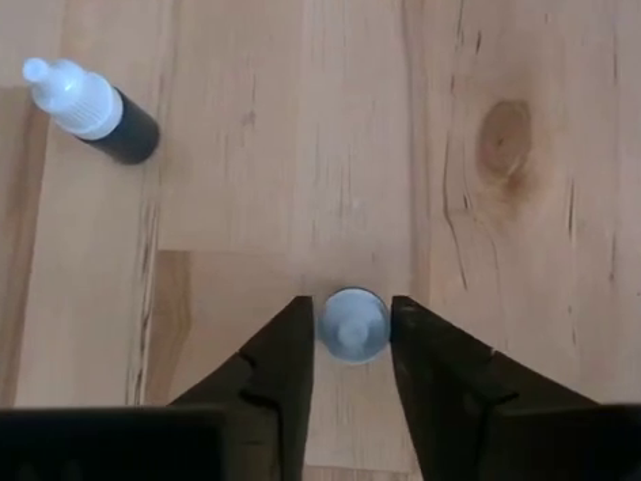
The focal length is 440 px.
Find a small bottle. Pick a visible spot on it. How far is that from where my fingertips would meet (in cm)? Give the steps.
Where the fingertips would meet: pixel (356, 313), depth ≈ 10.9 cm
Small bottle: pixel (87, 106), depth ≈ 11.4 cm
Forward = object depth − fingertip depth = 11.4 − 10.9 = 0.5 cm
Right of the fingertips ≈ -7.0 cm
Down from the fingertips ≈ -5.3 cm
Distance = √(forward² + right² + down²) = √(0.5² + (-7.0)² + (-5.3)²) = 8.8 cm
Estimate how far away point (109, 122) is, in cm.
12.2
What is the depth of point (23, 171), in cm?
15.1
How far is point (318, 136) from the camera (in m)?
0.143
